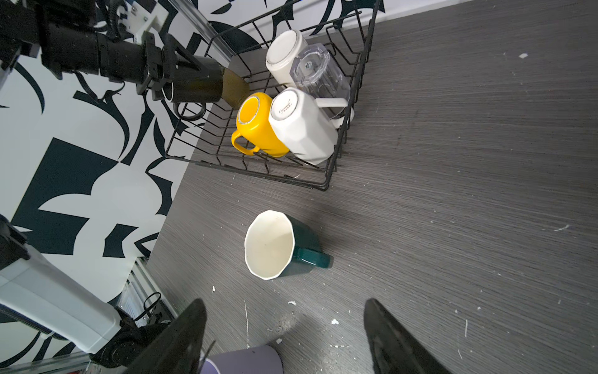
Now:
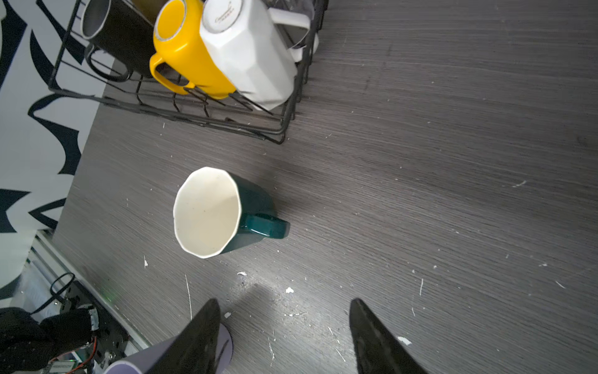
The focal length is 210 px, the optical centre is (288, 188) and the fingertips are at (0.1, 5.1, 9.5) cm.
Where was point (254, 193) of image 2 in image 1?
[305, 230]
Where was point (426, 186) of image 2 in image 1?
[461, 229]
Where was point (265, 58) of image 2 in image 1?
[313, 132]
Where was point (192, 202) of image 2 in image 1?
[257, 236]
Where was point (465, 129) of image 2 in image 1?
[496, 177]
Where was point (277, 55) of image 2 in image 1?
[322, 128]
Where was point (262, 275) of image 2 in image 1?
[309, 306]
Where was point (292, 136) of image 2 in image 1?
[335, 185]
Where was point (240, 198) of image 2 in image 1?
[294, 234]
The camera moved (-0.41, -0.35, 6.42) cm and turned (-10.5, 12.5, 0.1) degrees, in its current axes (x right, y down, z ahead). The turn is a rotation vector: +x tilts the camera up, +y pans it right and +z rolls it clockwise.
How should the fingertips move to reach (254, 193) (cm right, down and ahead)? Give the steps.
Match in image 1: (305, 230)
Lens distortion: small
Without the rotation = (305, 230) rotated by (10.5, -12.5, -0.1) degrees = (259, 191)
Parallax in x = 259 - 254 = 5 px, too small to triangulate
Depth ≈ 23.2 cm
Right of the camera = (x - centre x) × depth / focal length = (254 - 288) × 23.2 / 210 = -3.8 cm
Down from the camera = (y - centre y) × depth / focal length = (193 - 188) × 23.2 / 210 = 0.6 cm
From the fingertips = (right, down, depth) - fingertips = (-3.8, 0.6, 23.2) - (0.1, 5.1, 9.5) = (-3.9, -4.5, 13.7) cm
Between the fingers? no
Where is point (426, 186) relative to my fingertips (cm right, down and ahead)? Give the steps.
Match in image 1: (461, 229)
Lens distortion: small
Without the rotation = (461, 229) rotated by (10.5, -12.5, -0.1) degrees = (393, 187)
Parallax in x = 393 - 426 = -33 px
Pixels from centre = 393 - 288 = 105 px
Depth = (focal length × move right - pixels from centre × move ahead) / parallax = (210 × (-0.41) - 105 × 6.42) / (-33) = (-86.1 - 674.1) / (-33) = -760.2 / (-33) = 23.0 cm
Right of the camera = (x - centre x) × depth / focal length = (426 - 288) × 23.0 / 210 = 15.1 cm
Down from the camera = (y - centre y) × depth / focal length = (186 - 188) × 23.0 / 210 = -0.2 cm
From the fingertips = (right, down, depth) - fingertips = (15.1, -0.2, 23.0) - (0.1, 5.1, 9.5) = (15.0, -5.3, 13.5) cm
Between the fingers? no
